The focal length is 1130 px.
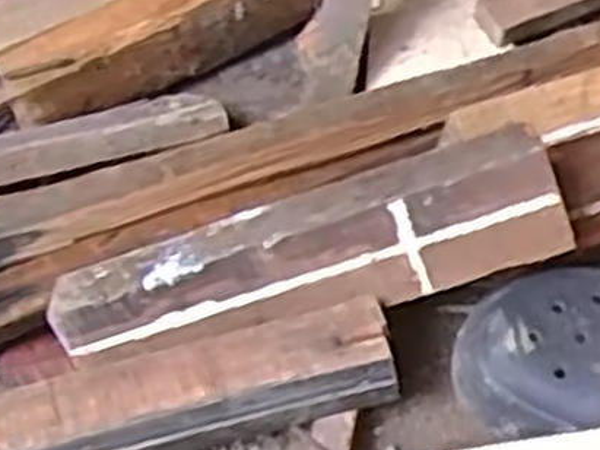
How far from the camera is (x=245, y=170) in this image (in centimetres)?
65.4

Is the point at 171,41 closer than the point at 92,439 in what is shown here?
No

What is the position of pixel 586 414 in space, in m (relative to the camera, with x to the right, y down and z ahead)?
(0.144, 0.095, 0.562)

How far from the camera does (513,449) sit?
1.788ft

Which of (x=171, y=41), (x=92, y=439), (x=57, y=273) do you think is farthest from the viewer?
(x=171, y=41)

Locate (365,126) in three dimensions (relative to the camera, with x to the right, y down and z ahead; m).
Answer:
(0.039, -0.058, 0.661)

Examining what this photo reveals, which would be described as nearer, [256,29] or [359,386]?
[359,386]

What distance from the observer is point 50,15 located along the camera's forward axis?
74.3 cm

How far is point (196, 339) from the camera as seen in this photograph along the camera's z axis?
22.75 inches

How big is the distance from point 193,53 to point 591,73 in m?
0.255

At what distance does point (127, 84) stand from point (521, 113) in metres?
0.254

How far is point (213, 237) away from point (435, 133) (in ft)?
0.532

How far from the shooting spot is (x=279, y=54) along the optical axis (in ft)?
2.517

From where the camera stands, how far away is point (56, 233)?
0.641 meters

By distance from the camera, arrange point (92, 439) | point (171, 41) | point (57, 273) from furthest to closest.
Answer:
point (171, 41) > point (57, 273) > point (92, 439)

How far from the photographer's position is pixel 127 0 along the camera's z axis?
2.340 ft

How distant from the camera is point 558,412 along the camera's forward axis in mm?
566

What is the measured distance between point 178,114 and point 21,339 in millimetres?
172

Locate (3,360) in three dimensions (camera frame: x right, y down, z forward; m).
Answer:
(-0.171, 0.078, 0.652)

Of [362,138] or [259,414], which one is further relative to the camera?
[362,138]

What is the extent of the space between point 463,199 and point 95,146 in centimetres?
25.6

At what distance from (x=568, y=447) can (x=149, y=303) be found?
22.5 centimetres

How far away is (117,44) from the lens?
70.4 centimetres
